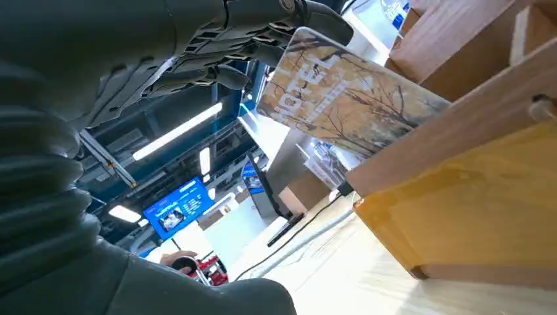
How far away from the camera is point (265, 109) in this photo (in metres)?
0.124

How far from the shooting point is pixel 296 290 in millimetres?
296

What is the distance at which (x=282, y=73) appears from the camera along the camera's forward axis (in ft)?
0.330

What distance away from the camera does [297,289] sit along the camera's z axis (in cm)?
29.8
